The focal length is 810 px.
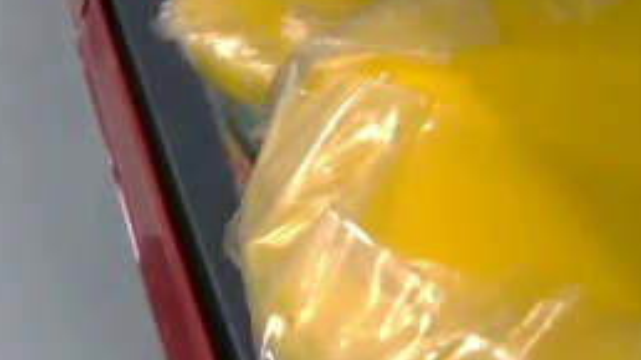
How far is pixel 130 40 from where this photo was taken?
529mm

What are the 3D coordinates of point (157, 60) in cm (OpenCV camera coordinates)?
(-9.2, -6.8, 51.2)

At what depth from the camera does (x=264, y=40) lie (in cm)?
14.8

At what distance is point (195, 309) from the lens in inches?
15.01

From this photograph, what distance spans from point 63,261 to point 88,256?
4.2cm

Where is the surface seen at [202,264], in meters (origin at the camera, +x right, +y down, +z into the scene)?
(-0.054, 0.041, 0.401)

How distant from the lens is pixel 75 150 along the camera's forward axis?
5.708ft

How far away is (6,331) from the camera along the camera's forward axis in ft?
4.79

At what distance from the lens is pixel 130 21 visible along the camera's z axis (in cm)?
54.6

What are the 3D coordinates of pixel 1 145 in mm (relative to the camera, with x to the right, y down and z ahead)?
(-618, -63, 1784)

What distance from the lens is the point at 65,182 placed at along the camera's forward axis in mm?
1682

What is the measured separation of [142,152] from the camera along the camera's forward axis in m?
0.45

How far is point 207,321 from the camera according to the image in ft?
1.25
